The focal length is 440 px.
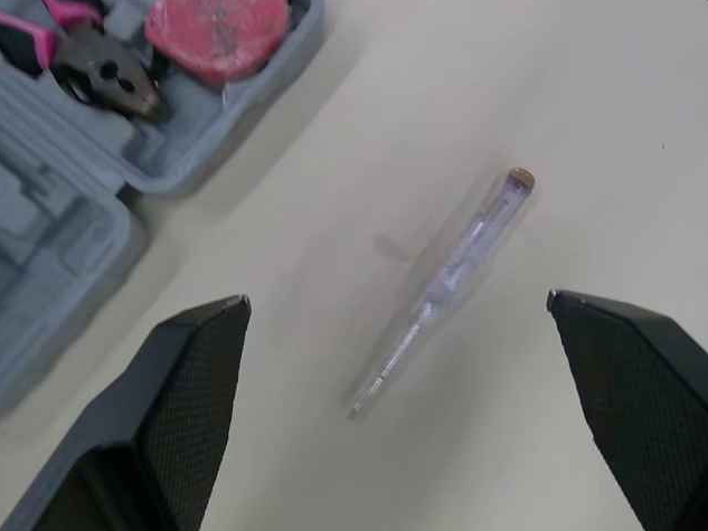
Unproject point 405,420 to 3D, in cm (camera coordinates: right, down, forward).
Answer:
(2.2, 6.6, 18.7)

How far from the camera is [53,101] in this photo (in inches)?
7.69

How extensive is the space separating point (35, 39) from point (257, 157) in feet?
0.359

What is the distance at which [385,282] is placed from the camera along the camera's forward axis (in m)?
0.197

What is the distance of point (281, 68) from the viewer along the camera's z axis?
0.191 metres

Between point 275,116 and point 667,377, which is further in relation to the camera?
point 275,116

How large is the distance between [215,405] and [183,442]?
0.044 ft

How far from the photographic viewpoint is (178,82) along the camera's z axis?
0.201m

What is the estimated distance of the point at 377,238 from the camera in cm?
19.9

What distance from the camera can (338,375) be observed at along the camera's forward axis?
0.192 m

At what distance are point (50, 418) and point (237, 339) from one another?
147mm

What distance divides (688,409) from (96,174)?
0.690 ft

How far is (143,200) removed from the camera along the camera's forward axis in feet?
0.663

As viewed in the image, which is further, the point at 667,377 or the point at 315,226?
the point at 315,226

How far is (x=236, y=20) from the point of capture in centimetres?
18.9

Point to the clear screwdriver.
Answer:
[445, 290]

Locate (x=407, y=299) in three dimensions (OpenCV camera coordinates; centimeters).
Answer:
(2.4, 1.5, 19.5)
